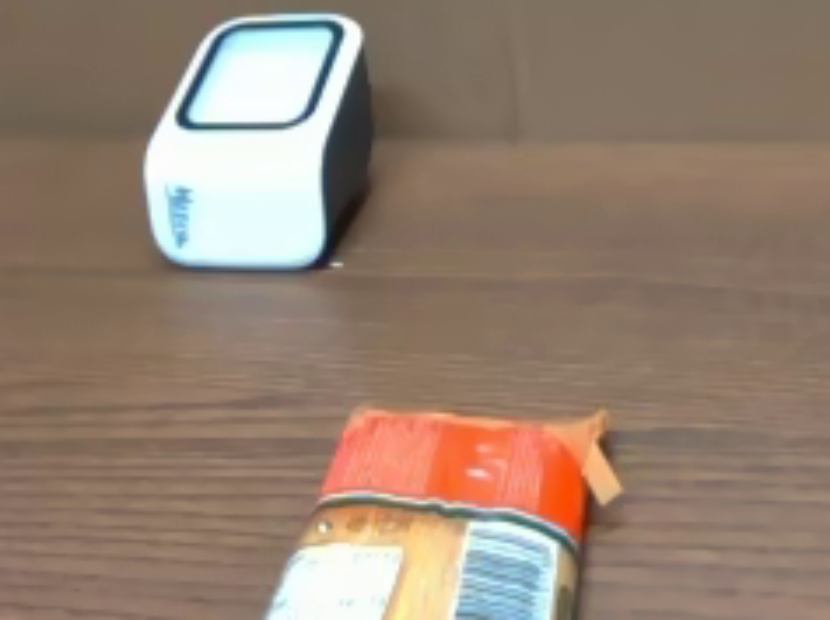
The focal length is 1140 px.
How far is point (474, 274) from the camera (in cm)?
51.8
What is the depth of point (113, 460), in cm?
42.0
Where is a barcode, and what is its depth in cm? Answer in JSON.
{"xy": [502, 607], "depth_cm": 30.0}
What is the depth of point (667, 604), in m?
0.331
